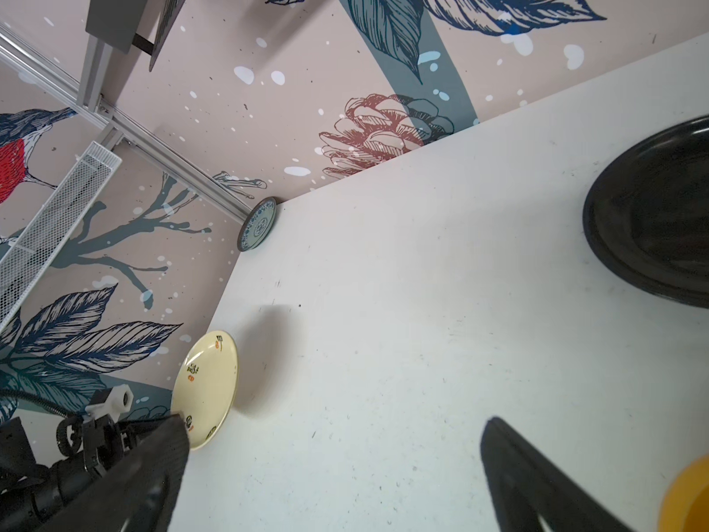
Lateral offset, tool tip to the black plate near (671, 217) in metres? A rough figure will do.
right by 0.26
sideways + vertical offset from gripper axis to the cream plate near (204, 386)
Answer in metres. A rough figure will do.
left by 0.20, down by 0.28
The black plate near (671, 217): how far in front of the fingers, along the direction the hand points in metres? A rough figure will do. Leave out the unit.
0.15
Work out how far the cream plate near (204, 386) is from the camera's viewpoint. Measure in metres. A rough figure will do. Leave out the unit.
0.46
